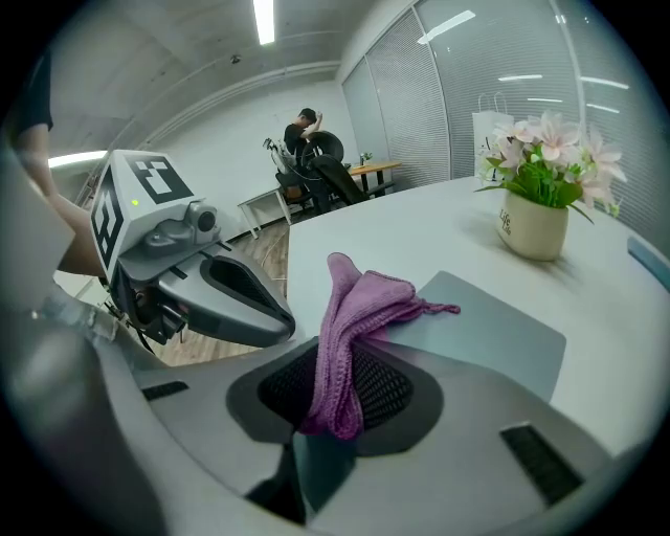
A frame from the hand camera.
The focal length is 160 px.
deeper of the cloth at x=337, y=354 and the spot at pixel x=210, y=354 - the spot at pixel x=210, y=354
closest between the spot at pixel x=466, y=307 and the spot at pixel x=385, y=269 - the spot at pixel x=466, y=307
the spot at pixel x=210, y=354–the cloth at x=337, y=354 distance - 171 cm
